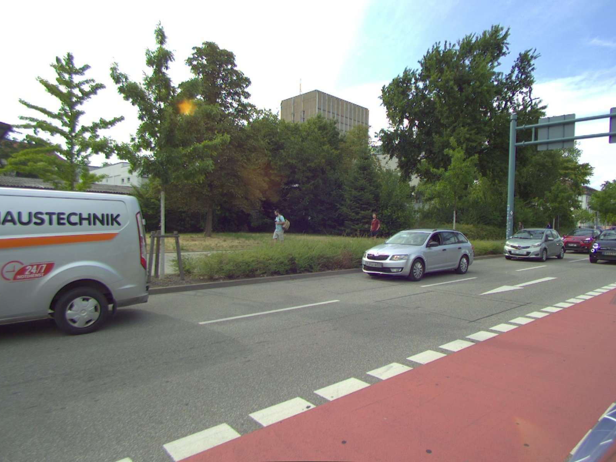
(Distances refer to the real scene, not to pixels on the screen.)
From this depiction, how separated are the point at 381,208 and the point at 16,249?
26.7m

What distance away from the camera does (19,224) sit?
494cm

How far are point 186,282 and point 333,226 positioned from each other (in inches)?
957

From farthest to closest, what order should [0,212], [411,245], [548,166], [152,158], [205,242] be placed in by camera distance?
1. [548,166]
2. [205,242]
3. [411,245]
4. [152,158]
5. [0,212]

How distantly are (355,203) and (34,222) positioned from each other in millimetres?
26097

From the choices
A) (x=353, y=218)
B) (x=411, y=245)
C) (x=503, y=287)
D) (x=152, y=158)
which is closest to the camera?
(x=152, y=158)

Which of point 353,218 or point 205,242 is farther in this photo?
point 353,218

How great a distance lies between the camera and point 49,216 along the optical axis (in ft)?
16.8

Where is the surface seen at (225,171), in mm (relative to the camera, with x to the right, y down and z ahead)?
(-4520, -3160, 20930)

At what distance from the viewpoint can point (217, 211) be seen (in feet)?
93.1

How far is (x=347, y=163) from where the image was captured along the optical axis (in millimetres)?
37847

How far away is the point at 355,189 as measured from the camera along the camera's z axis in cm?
2963

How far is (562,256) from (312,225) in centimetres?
1955

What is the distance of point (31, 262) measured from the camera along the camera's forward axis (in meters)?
4.97

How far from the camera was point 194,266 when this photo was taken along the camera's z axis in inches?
397

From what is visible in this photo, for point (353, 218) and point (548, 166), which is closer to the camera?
point (353, 218)

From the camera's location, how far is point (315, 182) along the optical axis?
1246 inches

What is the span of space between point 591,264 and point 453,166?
21.9ft

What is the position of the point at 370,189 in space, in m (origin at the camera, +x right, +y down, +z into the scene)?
(4.82, -3.06, 29.60)

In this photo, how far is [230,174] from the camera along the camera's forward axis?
834 inches

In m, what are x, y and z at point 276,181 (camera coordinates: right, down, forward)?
(-2.72, -4.06, 32.73)

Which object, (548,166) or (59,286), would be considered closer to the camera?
(59,286)

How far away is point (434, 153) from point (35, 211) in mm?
34979
